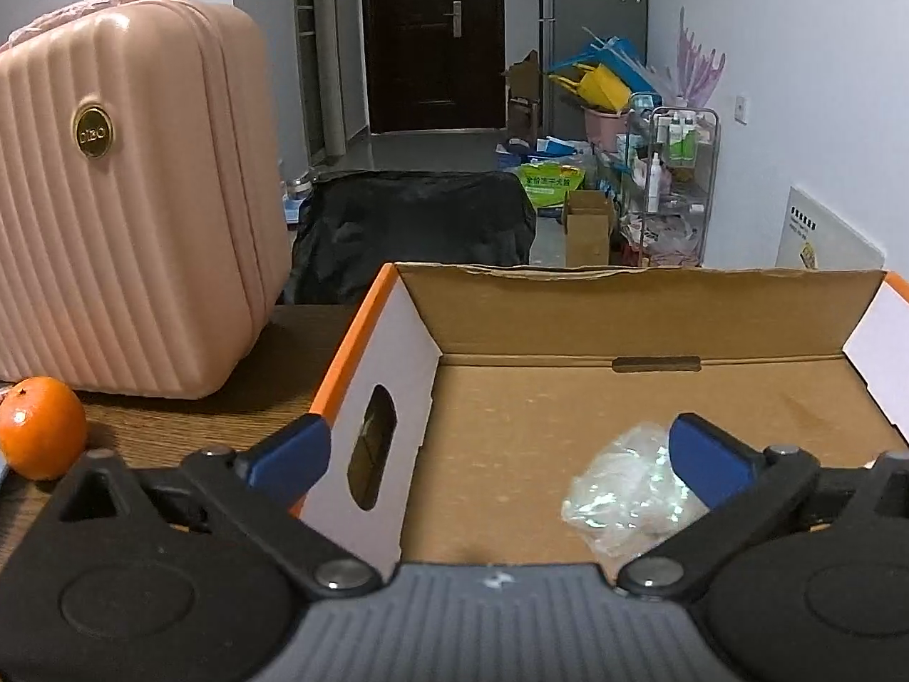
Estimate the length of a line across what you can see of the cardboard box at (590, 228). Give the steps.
Actual size ≈ 17.8 cm
Opposite edges: (565, 228), (612, 228)
Size in pixels = 612 - 565 = 47 px
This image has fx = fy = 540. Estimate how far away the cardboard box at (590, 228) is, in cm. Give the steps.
Depth = focal length * actual size / size in pixels = 540 * 17.8 / 47 = 204.5 cm
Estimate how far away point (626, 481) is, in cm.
18.4
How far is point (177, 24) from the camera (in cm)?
20.4
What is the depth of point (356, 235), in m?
1.092
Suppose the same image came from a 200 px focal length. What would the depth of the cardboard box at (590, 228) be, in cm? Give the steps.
Depth = focal length * actual size / size in pixels = 200 * 17.8 / 47 = 75.7 cm
